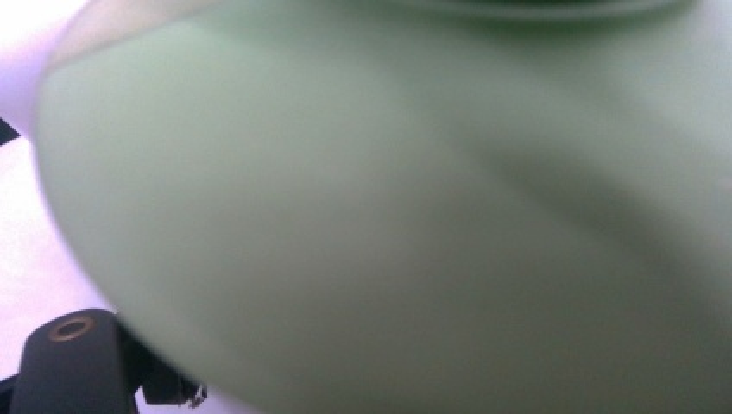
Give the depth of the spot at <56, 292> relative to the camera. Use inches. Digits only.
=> 9
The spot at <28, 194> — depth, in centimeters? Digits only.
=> 28
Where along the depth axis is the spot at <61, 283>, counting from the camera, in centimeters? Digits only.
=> 24
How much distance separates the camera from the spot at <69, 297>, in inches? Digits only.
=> 9
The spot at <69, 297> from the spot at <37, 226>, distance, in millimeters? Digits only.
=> 71
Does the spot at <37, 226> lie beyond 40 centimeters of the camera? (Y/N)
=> N
